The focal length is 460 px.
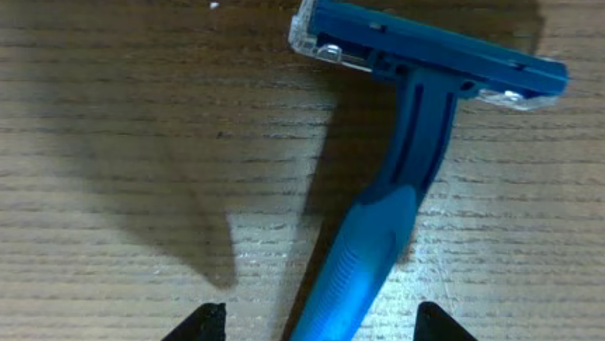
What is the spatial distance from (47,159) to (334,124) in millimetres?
53

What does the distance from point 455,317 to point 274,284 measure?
0.154ft

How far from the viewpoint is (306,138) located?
0.084m

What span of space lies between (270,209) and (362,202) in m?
0.022

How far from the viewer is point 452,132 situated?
0.085m

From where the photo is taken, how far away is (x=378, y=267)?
0.080m

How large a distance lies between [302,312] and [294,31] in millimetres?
60

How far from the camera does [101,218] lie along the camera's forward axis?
9.2 centimetres

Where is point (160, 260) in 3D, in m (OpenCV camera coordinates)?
(-0.030, 0.019, 0.099)

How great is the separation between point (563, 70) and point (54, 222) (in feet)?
0.317

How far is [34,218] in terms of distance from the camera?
9.1cm

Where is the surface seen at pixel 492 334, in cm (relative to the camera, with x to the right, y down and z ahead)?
(4.9, 4.3, 11.8)

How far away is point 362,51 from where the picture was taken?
68 mm

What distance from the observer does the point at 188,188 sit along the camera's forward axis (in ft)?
0.292

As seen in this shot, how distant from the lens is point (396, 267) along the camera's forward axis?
10.3 cm

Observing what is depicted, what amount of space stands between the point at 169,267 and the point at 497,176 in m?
0.072

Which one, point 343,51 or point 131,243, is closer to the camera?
point 343,51

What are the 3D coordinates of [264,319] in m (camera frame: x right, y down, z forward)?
(-0.009, 0.036, 0.110)

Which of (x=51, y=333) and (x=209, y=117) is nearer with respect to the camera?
(x=209, y=117)

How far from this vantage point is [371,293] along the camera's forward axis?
8.4 cm

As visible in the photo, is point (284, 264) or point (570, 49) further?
point (284, 264)
